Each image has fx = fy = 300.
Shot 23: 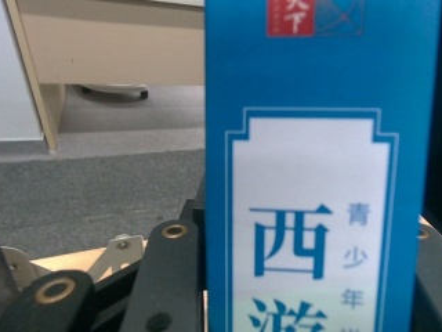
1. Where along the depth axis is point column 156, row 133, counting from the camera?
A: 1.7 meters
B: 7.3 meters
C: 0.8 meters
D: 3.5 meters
A
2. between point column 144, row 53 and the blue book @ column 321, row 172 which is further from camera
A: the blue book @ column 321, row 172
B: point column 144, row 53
B
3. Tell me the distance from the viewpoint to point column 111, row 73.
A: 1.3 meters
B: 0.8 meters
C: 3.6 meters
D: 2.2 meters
A
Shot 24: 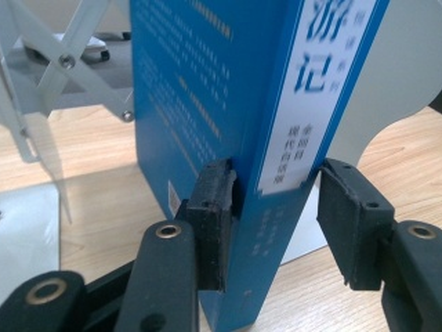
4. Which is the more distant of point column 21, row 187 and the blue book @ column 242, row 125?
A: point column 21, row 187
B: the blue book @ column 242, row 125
A
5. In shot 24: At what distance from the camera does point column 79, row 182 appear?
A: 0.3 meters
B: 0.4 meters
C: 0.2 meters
A
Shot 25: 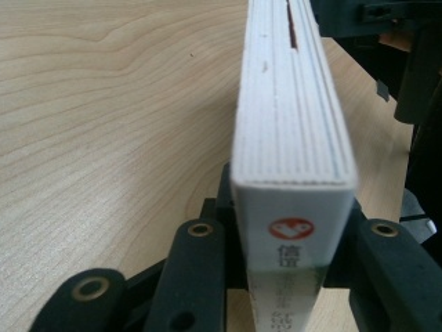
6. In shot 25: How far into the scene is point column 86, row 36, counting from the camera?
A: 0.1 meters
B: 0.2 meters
B
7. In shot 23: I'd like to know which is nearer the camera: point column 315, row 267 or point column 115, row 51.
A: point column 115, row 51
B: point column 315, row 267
B
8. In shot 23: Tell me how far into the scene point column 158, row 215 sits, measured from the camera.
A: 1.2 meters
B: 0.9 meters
A
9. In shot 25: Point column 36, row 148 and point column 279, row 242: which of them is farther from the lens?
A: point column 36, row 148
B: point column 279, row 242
A
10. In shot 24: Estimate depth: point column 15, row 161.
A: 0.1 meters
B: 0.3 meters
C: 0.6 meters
B
